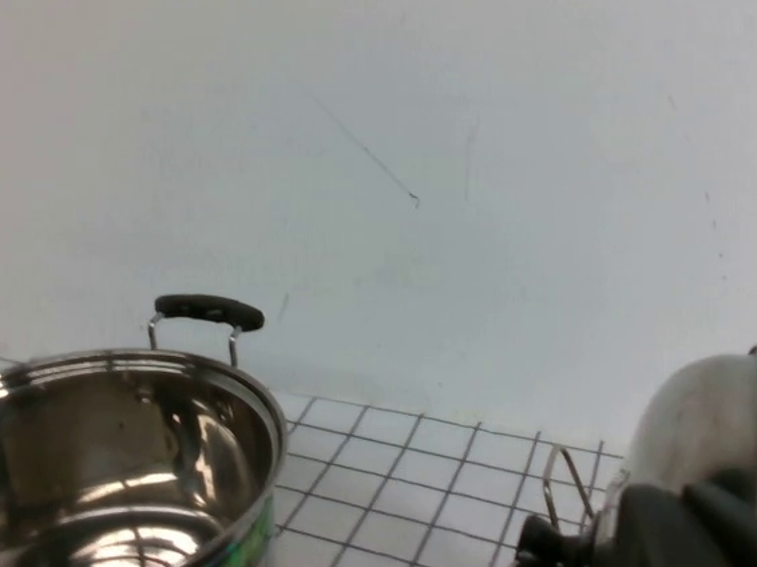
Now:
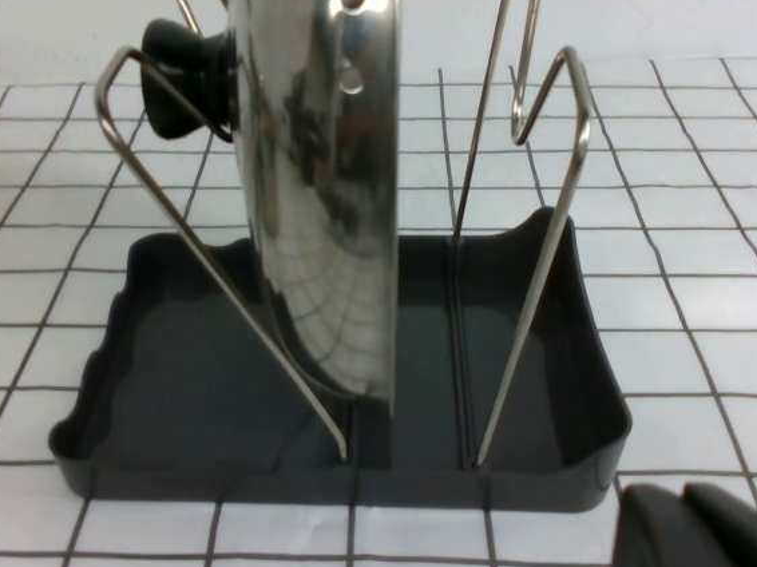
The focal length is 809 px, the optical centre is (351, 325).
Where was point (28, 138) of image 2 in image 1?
[373, 459]
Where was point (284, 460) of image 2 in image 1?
out of view
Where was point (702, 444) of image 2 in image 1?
out of view
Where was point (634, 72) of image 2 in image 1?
out of view
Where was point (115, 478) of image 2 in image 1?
out of view
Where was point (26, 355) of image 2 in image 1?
out of view
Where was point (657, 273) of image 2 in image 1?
out of view
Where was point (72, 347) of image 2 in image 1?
out of view
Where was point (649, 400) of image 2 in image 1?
out of view
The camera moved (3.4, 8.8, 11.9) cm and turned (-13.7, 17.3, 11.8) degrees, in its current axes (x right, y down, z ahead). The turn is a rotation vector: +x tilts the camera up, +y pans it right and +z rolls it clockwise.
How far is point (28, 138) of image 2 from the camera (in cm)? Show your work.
Same point in image 1: (373, 459)
Lens distortion: small
With the camera's turn undone = (373, 459) rotated by (13.7, -17.3, -11.8) degrees = (132, 284)
Parallax in y = 284 - 138 = 146 px
Pixels from centre = 284 - 325 = -41 px
Depth = (focal length × move down - pixels from centre × move ahead) / parallax = (809 × 8.8 - (-41) × 11.9) / 146 = (7119.2 - (-487.9)) / 146 = 7607.1 / 146 = 52.1 cm
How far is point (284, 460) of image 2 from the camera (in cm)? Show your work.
Same point in image 1: out of view, so can't triangulate
Depth ≈ 32.8 cm
